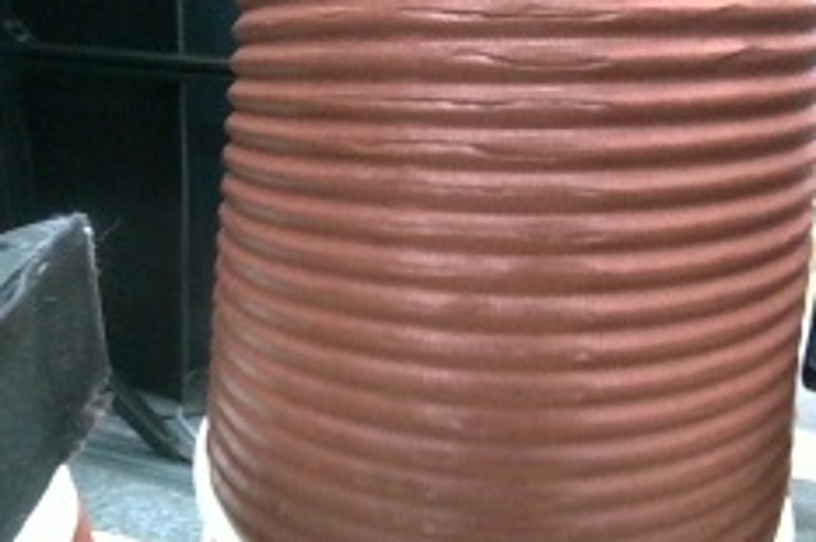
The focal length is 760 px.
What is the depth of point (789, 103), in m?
0.08
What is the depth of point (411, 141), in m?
0.07
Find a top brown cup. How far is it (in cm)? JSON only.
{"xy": [527, 187], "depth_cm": 7.2}
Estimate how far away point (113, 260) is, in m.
1.40
